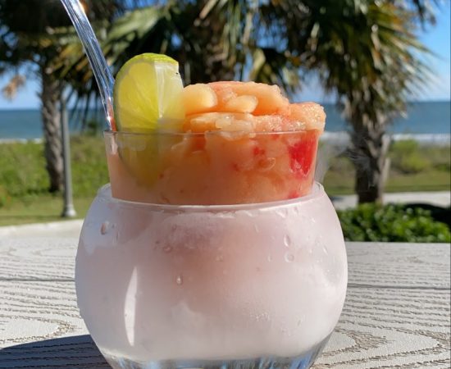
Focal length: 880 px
the lime slice at (148, 93) depth from viewpoint:
325 millimeters
the surface at (239, 180) depth from viewpoint:
317 millimeters
the glass rim at (215, 208) camera depth:
314 millimeters
the surface at (217, 150) depth from viewpoint:
314 millimeters
3D distance between the glass rim at (215, 208) and the lime slice at (148, 93):
50 millimeters
the surface at (172, 158) depth from viewpoint:
315 millimeters
depth at the surface at (270, 208):
320 millimeters
